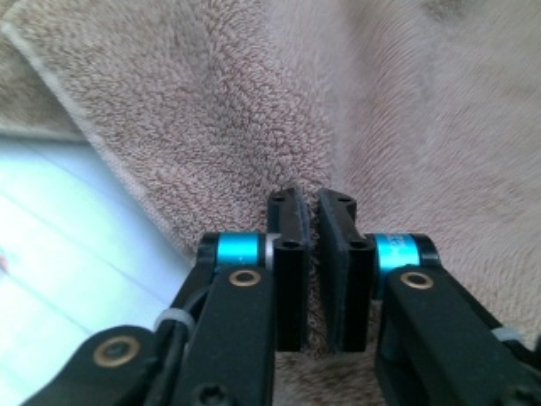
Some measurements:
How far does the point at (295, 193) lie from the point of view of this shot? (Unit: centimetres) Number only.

10.5

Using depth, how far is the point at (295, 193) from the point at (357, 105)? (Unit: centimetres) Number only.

6.1

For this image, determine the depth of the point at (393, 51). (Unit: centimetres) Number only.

16.1

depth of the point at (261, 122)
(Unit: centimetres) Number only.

11.7

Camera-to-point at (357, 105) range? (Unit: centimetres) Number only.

14.6

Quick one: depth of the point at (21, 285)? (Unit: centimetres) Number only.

11.6

